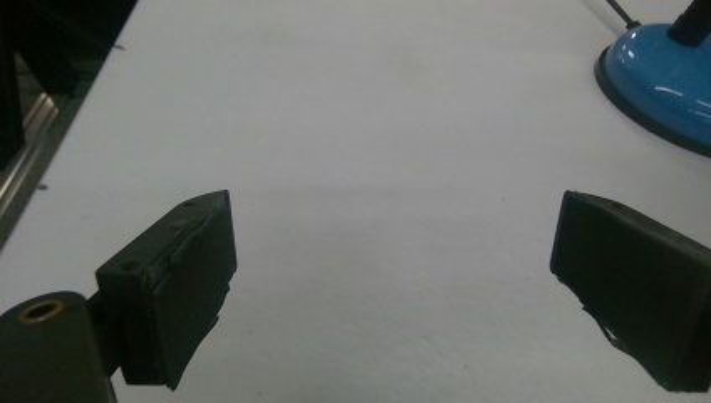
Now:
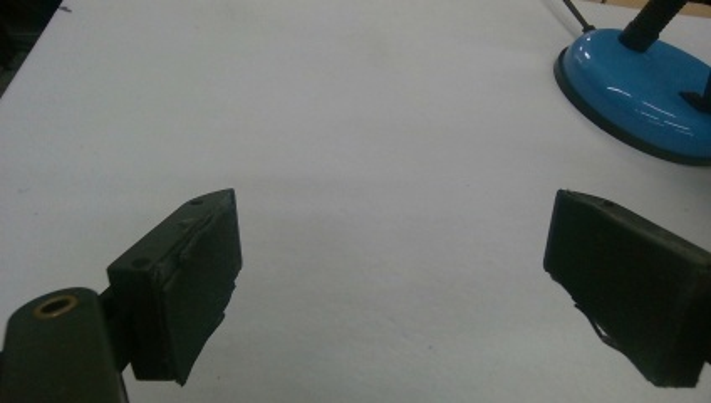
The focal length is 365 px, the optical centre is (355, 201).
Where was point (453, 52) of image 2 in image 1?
[487, 60]
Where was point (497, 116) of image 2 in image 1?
[533, 123]
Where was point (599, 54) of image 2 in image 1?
[645, 52]
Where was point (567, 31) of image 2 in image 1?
[609, 29]
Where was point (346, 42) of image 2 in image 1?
[378, 56]
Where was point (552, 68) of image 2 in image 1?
[593, 69]
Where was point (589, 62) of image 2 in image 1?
[633, 62]
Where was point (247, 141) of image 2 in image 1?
[285, 158]
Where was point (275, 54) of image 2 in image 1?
[310, 72]
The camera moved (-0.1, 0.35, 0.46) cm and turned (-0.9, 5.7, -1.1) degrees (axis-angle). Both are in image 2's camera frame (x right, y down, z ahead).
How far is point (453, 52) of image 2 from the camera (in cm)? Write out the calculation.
Match in image 1: (487, 60)
Lens distortion: small
Without the rotation = (487, 60) rotated by (0.9, -5.7, 1.1) degrees = (451, 60)
Shift in y = 60 - 52 = 8 px, too small to triangulate
Depth by eye: about 29.0 cm
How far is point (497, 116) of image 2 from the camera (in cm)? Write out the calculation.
Match in image 1: (533, 123)
Lens distortion: small
Without the rotation = (533, 123) rotated by (0.9, -5.7, 1.1) degrees = (492, 123)
Shift in y = 123 - 116 = 7 px, too small to triangulate
Depth by eye: about 24.7 cm
